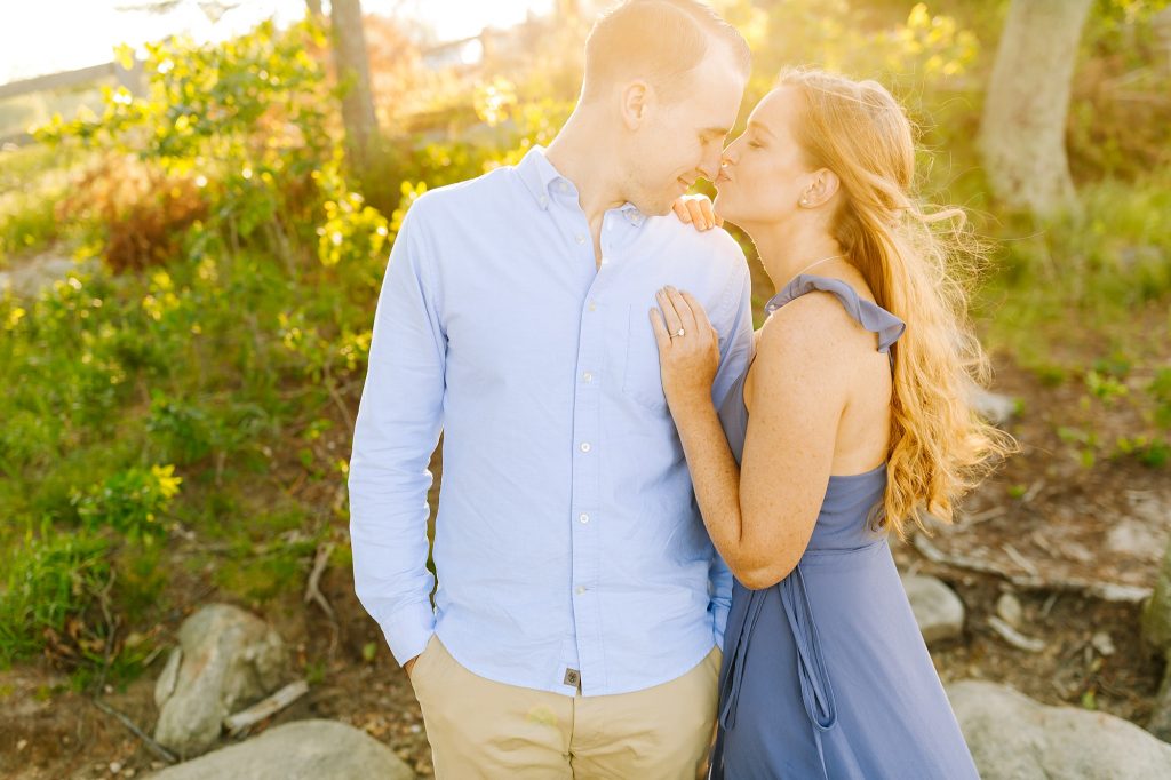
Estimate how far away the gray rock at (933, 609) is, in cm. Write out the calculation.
Edge pixels: (914, 574), (940, 643)
True size ≈ 33.4 cm
Size in pixels = √((940 - 914)² + (643 - 574)²) = 74 px
Focal length ≈ 900 px
Distance = focal length × true size / size in pixels = 900 × 33.4 / 74 = 406.2 cm
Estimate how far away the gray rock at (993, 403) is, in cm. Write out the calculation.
Edge pixels: (971, 394), (1016, 408)
True size ≈ 31.1 cm
Size in pixels = √((1016 - 971)² + (408 - 394)²) = 47 px
Distance = focal length × true size / size in pixels = 900 × 31.1 / 47 = 595.5 cm
